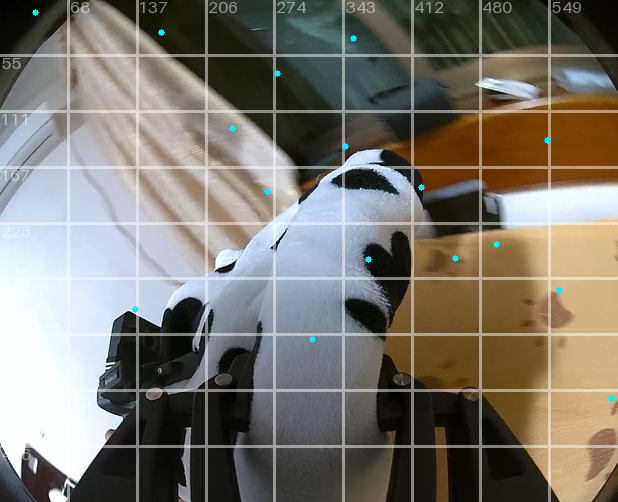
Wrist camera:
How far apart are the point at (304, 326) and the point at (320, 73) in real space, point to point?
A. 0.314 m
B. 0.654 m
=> B
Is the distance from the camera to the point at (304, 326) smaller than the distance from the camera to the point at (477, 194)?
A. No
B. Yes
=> B
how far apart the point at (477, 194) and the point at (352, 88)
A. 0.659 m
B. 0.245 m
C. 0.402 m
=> C
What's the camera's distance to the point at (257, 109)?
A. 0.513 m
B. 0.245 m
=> A
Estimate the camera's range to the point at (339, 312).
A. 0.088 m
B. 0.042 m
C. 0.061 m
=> A
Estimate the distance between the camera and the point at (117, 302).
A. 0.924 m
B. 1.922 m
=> A
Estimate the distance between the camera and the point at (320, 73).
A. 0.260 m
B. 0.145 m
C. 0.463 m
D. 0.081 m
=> C
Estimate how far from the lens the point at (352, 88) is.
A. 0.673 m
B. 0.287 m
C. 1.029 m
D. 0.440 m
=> D
